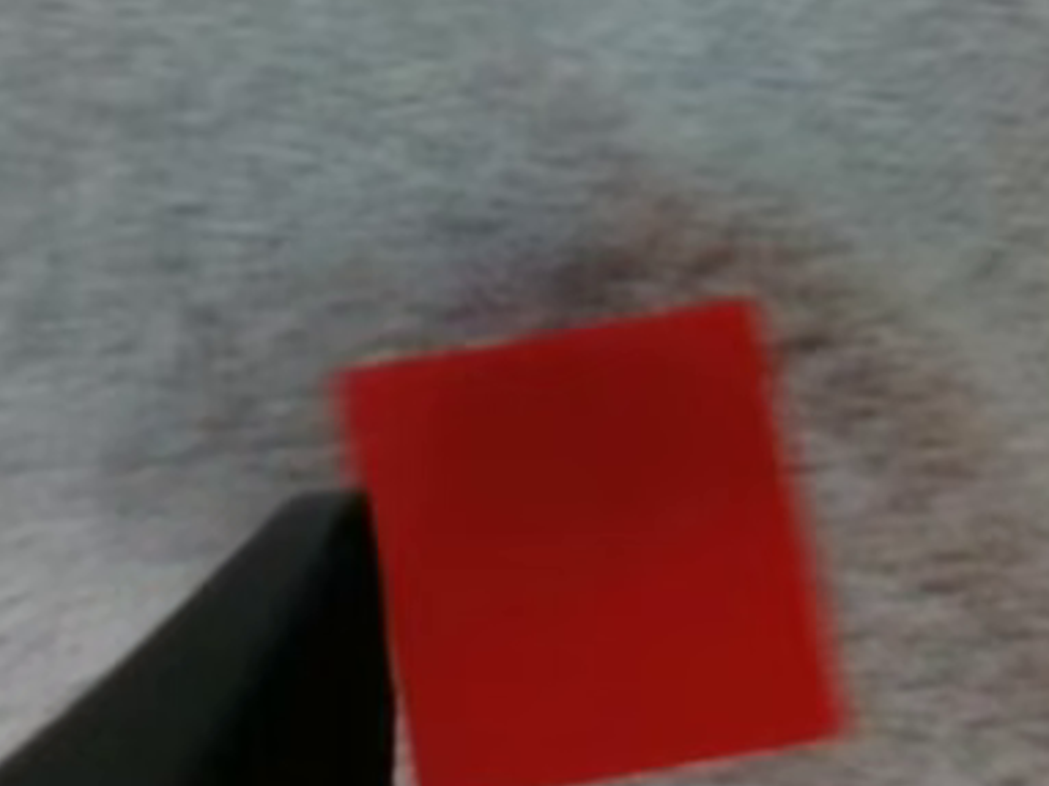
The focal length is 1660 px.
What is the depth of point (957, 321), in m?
0.17
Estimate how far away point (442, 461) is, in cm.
13.1
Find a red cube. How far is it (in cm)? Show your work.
Pixel: (590, 557)
Edge pixels: (548, 332), (632, 776)
Size in pixels = √((632 − 548)² + (776 − 332)²) = 452 px
True size ≈ 3.5 cm
Depth = focal length × true size ÷ size in pixels = 1660 × 3.5 ÷ 452 = 12.9 cm
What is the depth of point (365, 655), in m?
0.12
